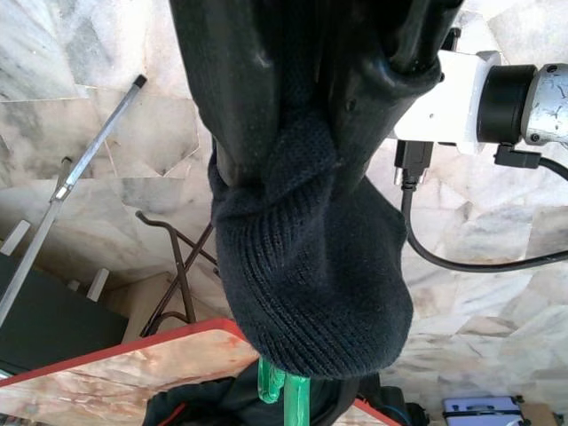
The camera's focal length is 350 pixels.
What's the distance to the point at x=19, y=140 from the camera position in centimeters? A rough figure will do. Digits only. 113
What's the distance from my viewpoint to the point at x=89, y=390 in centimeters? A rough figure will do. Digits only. 78
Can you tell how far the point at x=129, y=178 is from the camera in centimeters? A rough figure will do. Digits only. 123
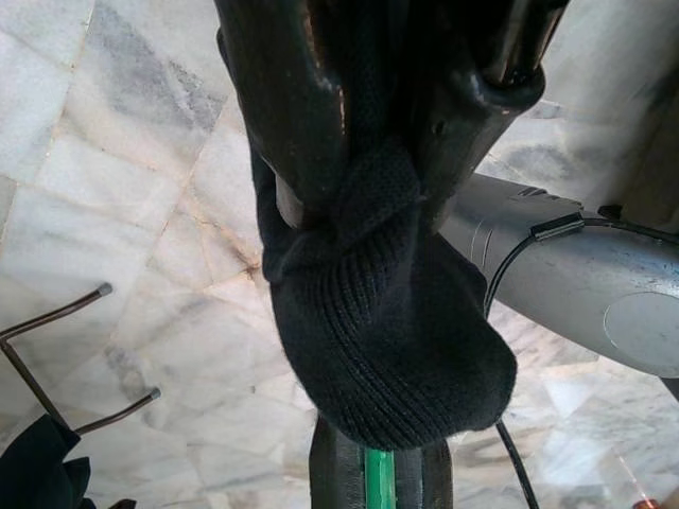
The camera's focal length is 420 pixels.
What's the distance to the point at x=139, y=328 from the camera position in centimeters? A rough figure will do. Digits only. 111
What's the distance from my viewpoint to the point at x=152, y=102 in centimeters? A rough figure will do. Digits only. 79
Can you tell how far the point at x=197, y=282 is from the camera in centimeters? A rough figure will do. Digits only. 104
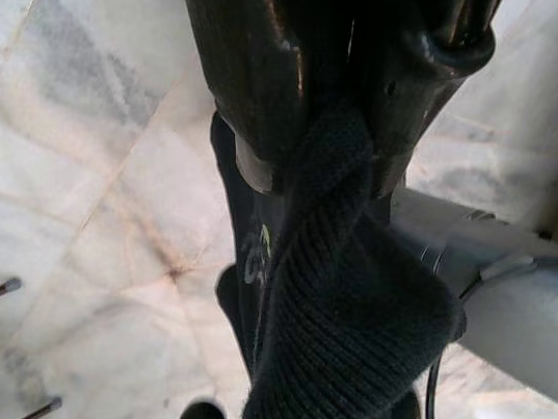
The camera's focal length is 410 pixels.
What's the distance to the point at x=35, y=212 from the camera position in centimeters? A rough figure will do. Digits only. 86
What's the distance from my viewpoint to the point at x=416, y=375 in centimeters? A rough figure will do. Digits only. 6
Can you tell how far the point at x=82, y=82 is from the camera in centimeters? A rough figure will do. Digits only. 75
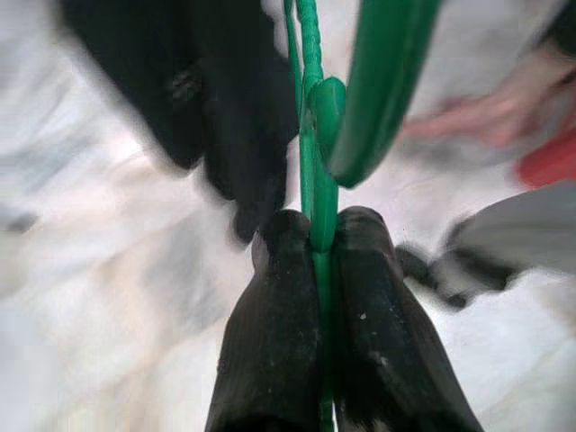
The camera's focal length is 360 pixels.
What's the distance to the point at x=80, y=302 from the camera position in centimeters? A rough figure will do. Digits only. 80
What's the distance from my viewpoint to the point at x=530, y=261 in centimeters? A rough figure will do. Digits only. 35
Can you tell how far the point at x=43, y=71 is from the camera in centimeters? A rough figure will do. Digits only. 92
